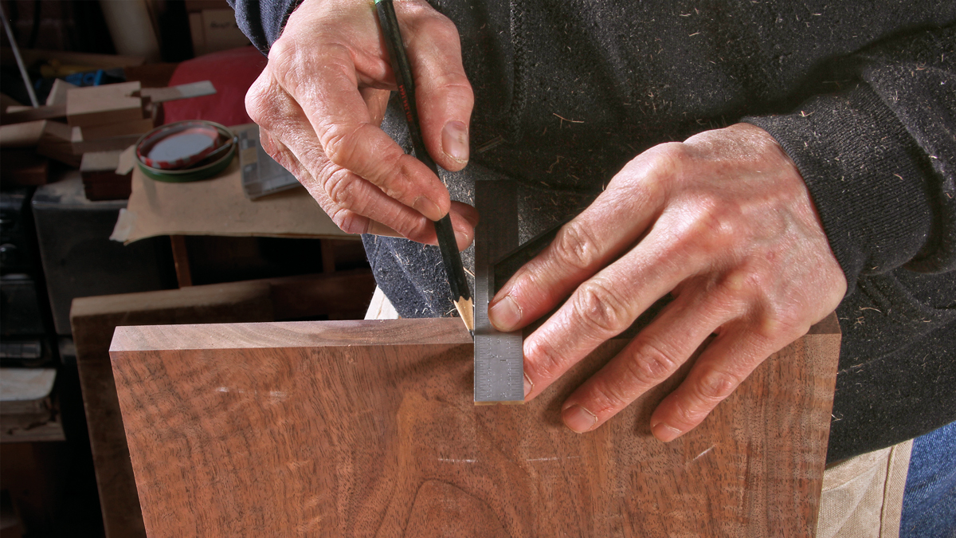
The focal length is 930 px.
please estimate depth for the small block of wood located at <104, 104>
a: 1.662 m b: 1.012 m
b
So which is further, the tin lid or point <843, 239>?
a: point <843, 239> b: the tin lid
b
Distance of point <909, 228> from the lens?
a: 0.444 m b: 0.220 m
a
